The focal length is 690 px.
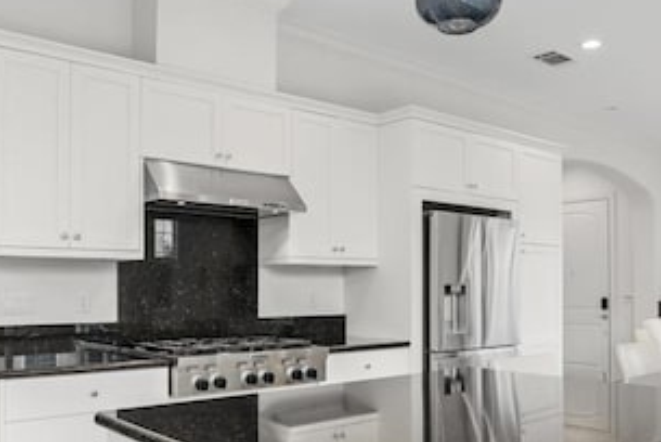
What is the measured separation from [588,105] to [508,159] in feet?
5.81

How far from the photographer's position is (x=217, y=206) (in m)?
3.93

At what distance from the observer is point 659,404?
1.76 metres

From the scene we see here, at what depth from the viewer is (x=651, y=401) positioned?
1799 millimetres

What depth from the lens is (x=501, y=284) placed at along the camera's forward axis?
463cm

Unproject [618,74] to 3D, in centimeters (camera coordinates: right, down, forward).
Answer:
(223, -111, 540)

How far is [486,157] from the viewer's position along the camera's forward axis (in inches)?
188

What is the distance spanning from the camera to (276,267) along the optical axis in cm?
428

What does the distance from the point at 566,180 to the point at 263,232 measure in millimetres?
5376

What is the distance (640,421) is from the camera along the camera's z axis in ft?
5.00

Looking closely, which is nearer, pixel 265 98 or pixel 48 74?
pixel 48 74

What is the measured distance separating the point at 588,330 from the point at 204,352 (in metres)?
6.09

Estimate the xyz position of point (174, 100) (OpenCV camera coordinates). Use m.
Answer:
(-0.77, -0.58, 3.59)

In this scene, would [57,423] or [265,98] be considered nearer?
[57,423]

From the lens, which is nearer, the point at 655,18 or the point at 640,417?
the point at 640,417

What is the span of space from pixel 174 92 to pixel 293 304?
4.91 feet

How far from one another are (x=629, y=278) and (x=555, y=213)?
3.01m

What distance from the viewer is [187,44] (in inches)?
148

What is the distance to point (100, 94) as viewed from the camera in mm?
3359

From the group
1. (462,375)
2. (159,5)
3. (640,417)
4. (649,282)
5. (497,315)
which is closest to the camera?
(640,417)

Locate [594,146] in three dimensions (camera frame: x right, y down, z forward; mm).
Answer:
(2639, -728, 6892)

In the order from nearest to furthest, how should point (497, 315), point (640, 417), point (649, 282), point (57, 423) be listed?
point (640, 417) < point (57, 423) < point (497, 315) < point (649, 282)

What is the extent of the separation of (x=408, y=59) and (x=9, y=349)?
10.6ft
